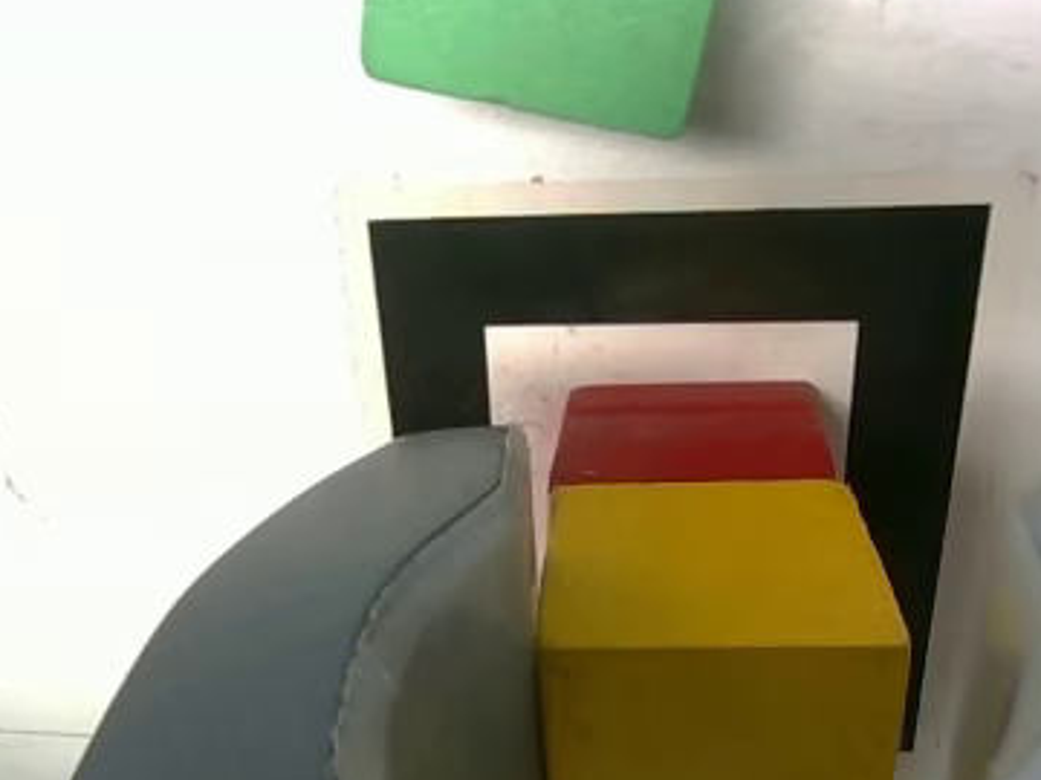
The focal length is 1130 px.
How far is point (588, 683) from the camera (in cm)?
12.2
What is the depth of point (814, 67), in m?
0.165
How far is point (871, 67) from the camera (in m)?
0.164
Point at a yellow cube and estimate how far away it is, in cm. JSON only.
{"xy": [718, 625], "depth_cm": 12.3}
